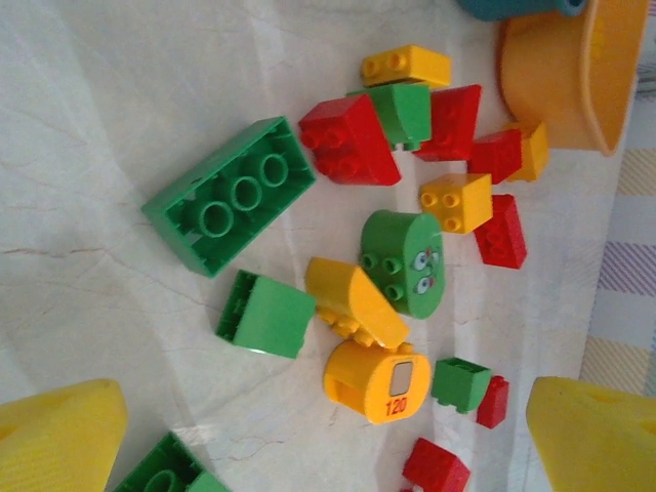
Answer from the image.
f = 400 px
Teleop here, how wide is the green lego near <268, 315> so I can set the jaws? 1.6 in
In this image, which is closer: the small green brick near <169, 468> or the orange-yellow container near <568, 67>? The small green brick
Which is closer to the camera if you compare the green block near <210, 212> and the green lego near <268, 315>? The green block
